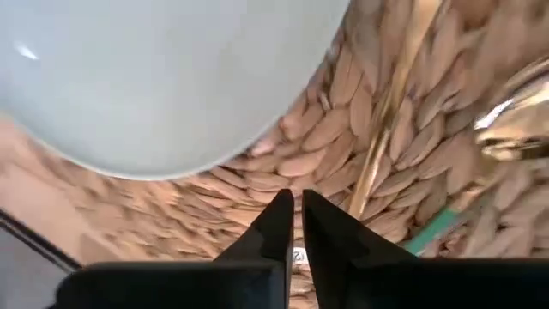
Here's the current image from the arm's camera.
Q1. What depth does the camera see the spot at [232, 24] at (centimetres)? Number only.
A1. 13.1

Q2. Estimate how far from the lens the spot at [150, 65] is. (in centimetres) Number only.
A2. 15.1

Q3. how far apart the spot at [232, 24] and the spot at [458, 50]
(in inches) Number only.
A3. 3.8

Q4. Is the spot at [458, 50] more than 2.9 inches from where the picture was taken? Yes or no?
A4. Yes

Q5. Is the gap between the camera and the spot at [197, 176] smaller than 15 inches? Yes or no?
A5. Yes

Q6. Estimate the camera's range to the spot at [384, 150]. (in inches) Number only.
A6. 5.2

